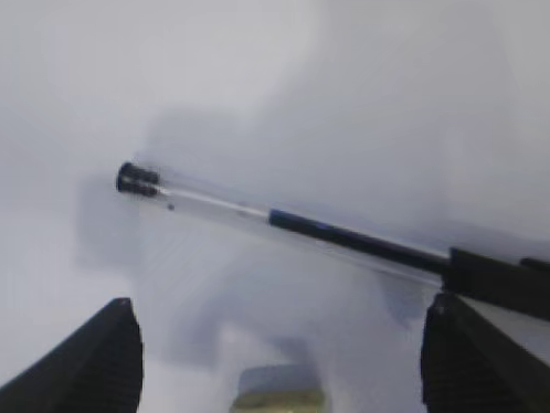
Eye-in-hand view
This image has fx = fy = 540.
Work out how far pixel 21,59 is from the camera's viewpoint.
151 millimetres.
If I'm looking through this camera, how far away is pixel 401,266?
132 millimetres.
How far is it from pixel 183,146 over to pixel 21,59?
53 millimetres.
